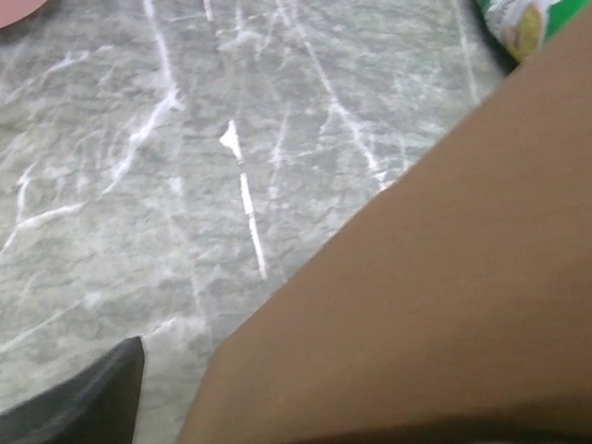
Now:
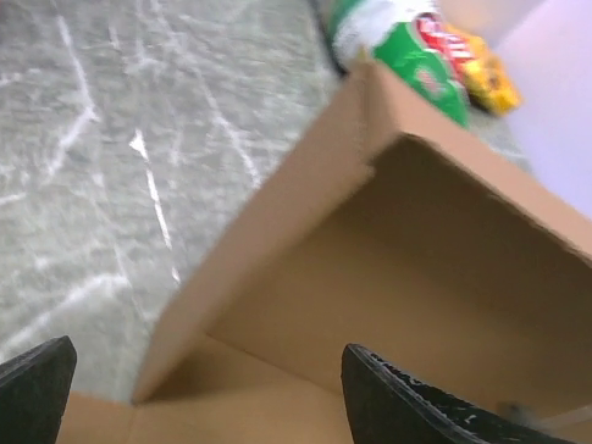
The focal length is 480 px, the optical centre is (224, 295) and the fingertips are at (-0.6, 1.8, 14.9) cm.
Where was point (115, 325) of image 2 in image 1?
[185, 388]
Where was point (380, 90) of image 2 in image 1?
out of view
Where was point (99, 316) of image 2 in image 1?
[164, 375]
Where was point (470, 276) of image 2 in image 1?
out of view
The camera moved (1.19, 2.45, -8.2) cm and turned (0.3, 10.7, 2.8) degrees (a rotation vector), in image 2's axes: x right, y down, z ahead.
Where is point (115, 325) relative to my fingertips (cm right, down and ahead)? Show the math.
Same point in image 1: (185, 388)
Lens distortion: small
With the camera's turn undone = (185, 388) rotated by (-0.3, -10.7, -2.8) degrees = (97, 398)
Disparity in y = 398 - 325 = 73 px
Pixels from centre = 398 - 295 = 103 px
Depth = (focal length * move down - pixels from centre * move ahead) / disparity = (480 * 2.45 - 103 * (-8.2)) / 73 = (1176 - (-844.6)) / 73 = 2020.6 / 73 = 27.7 cm
Right of the camera = (x - centre x) * depth / focal length = (115 - 224) * 27.7 / 480 = -6.3 cm
Down from the camera = (y - centre y) * depth / focal length = (325 - 295) * 27.7 / 480 = 1.7 cm
From the fingertips = (right, down, depth) - fingertips = (-6.3, 1.7, 27.7) - (-0.6, 1.8, 14.9) = (-5.7, -0.1, 12.8) cm
Is that point where the fingertips would close? no
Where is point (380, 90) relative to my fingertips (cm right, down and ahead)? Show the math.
Same point in image 1: out of view, so can't triangulate
Estimated depth ≈ 13.9 cm
Right of the camera = (x - centre x) * depth / focal length = (380 - 224) * 13.9 / 480 = 4.5 cm
Down from the camera = (y - centre y) * depth / focal length = (90 - 295) * 13.9 / 480 = -5.9 cm
From the fingertips = (right, down, depth) - fingertips = (4.5, -5.9, 13.9) - (-0.6, 1.8, 14.9) = (5.1, -7.7, -1.0) cm
Is that point where the fingertips would close? no
